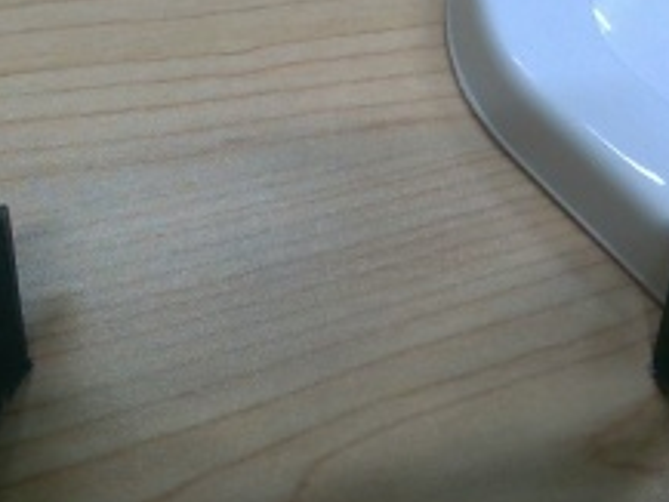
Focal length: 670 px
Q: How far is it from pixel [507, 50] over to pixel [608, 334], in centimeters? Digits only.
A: 4.7
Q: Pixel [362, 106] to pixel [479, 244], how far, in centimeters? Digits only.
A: 3.2
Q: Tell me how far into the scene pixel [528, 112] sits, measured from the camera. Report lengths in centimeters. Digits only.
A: 10.8
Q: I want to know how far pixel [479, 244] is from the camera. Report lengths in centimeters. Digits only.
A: 11.0
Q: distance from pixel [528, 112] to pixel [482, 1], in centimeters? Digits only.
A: 2.1
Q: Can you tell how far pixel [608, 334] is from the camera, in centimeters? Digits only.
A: 10.6
